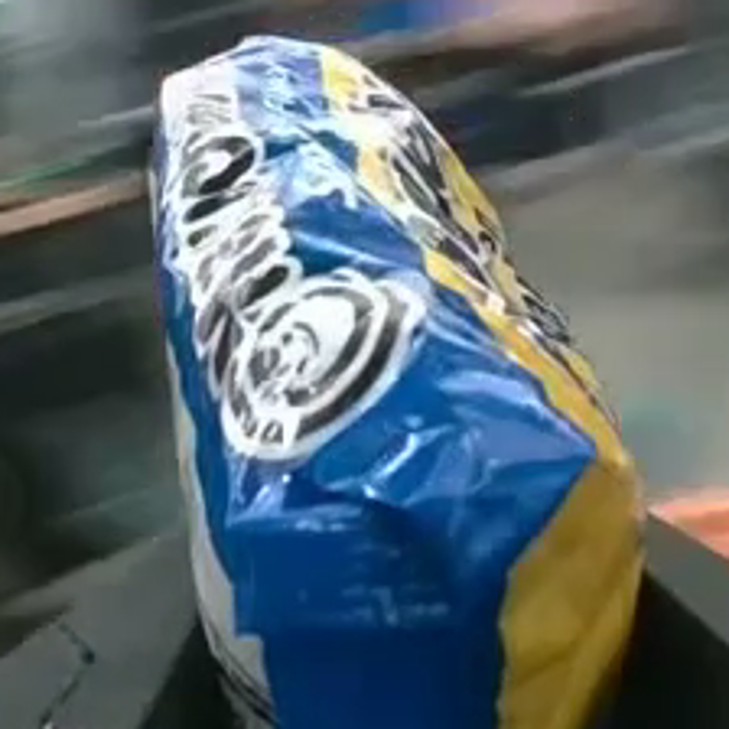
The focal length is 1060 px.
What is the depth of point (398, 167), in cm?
9.7
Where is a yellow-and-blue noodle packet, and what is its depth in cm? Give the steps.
Position in the image: (375, 473)
Edge pixels: (194, 511), (630, 455)
Span in pixels = sqrt((630 - 194)**2 + (511 - 455)**2) = 440 px
Physical span ~ 3.1 cm
Depth = focal length * physical span / span in pixels = 1060 * 3.1 / 440 = 7.5 cm
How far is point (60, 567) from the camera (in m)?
2.633
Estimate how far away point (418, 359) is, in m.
0.073
